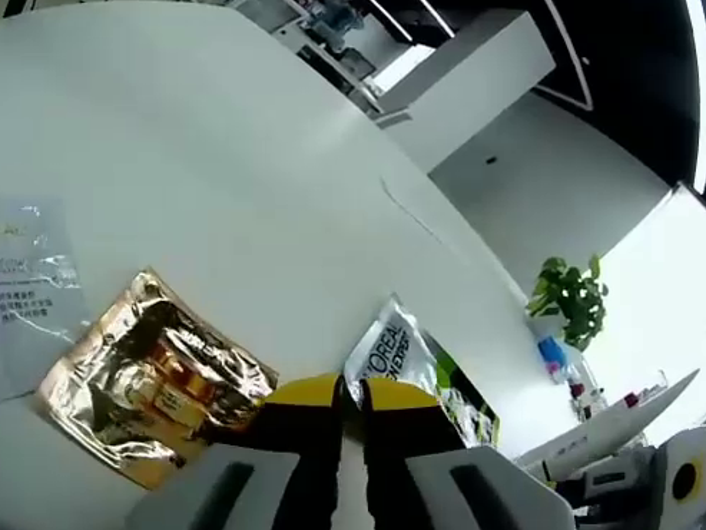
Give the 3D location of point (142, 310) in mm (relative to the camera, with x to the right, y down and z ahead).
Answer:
(-69, 16, 81)

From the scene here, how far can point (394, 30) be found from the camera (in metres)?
4.553

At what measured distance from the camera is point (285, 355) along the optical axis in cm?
12.1

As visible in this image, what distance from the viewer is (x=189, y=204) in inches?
4.98

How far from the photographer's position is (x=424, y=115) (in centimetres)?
262.6

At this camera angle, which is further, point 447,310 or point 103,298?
point 447,310

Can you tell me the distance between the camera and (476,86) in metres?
2.420

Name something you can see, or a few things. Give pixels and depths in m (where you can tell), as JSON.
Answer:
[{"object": "crinkled gold sachet", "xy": [156, 377], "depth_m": 0.073}, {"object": "dark green-and-black sachet", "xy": [414, 370]}, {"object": "white table", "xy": [202, 141], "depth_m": 0.161}, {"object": "small green plant", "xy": [572, 298], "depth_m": 0.837}]

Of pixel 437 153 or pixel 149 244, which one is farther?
pixel 437 153

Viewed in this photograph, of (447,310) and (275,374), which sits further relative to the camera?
(447,310)

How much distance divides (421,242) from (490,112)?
118.51 inches

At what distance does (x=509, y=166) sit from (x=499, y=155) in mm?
245

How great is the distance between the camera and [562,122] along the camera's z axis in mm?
2658

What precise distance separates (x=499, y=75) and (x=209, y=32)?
10.006 feet

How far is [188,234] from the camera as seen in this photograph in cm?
11.7

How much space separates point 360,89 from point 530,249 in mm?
2120

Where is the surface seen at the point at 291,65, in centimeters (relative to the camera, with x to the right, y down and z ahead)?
(-13.0, -41.5, 52.6)

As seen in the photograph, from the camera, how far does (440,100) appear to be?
252.3 centimetres
